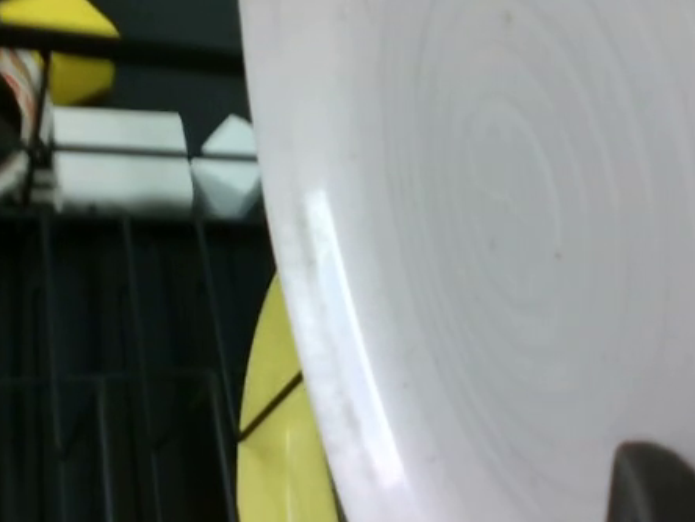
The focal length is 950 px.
### how far away is the surface at (x=43, y=375) from the camera in this shot
Use cm. Leave out the unit.
33.3

### What's the z-distance of the surface at (x=154, y=94) from the camera, in cm? Leave out the unit.
42.9

### Of the surface at (x=115, y=113) and the surface at (x=24, y=500), which lies nearer to the camera?
surface at (x=24, y=500)

### Tell me how far it is between the surface at (x=43, y=375) and the surface at (x=144, y=173). Use cm. Leave out the unit.
9.4

### Distance, the surface at (x=115, y=113) to the surface at (x=154, y=94), in cm? Leave out the unit.
5.5

### From the camera's point of view, is the surface at (x=162, y=282) more than 20 centimetres away? Yes or no?
Yes

### the camera and the surface at (x=144, y=173) more than 60 centimetres apart? Yes or no?
No

### The surface at (x=24, y=500) and the surface at (x=162, y=282): distance, in cm? Leave out the unit.
9.4

